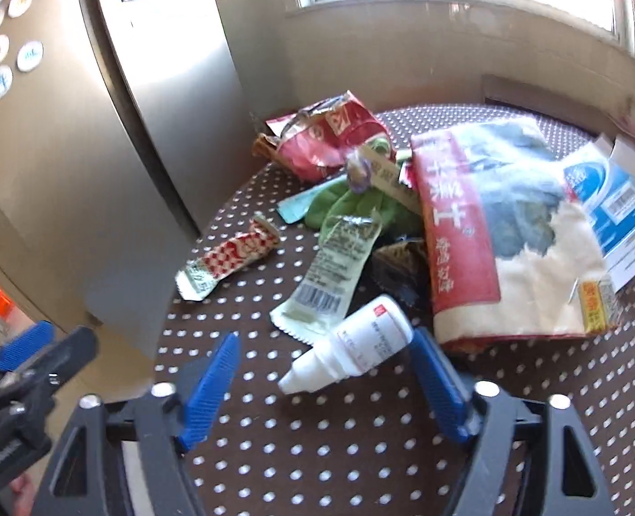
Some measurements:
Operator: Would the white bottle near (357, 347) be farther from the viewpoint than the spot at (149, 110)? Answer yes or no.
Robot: no
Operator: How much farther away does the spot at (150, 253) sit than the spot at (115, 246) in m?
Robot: approx. 0.117 metres
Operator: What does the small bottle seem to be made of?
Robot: The small bottle seems to be made of plastic.
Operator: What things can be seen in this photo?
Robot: Snack packets, a small bottle, a box, a table, a fridge and a gripper
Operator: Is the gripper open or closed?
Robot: Open
